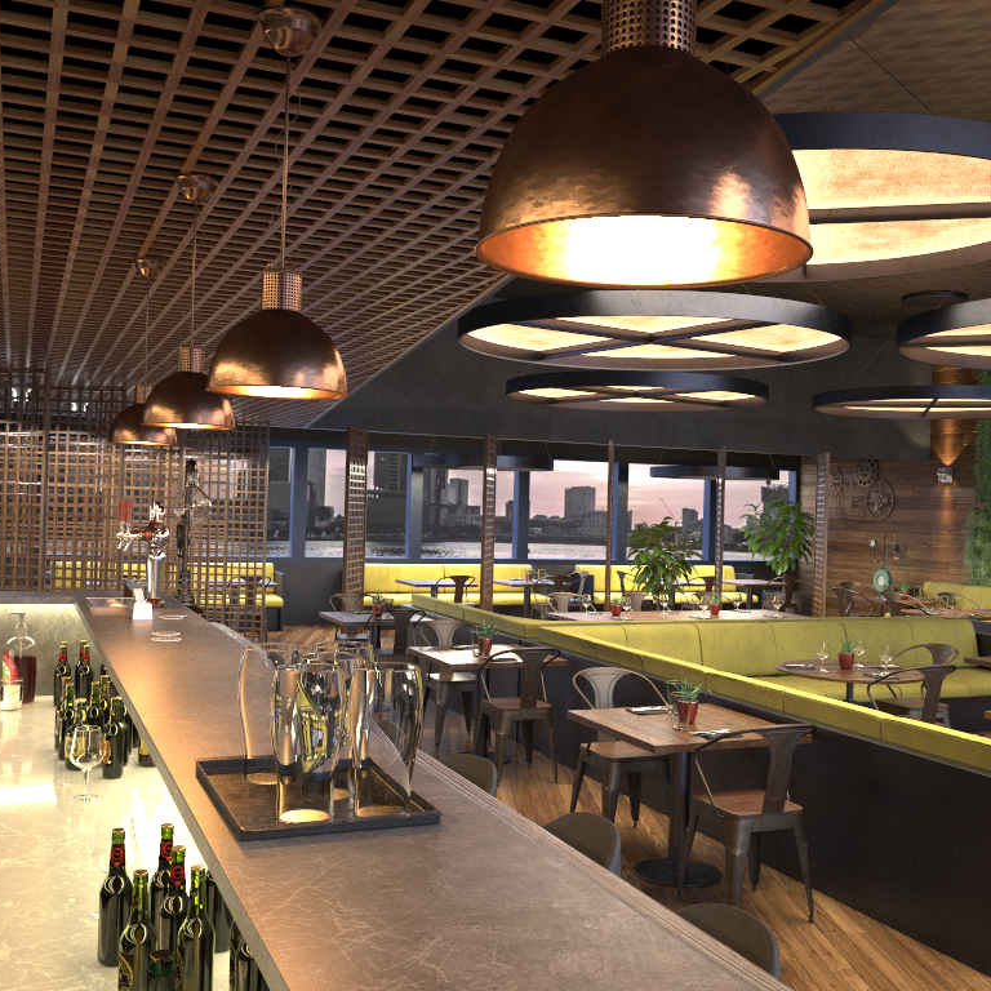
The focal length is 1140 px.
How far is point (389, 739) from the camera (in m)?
1.566
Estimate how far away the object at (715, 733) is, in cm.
552.5
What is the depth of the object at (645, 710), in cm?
612.2
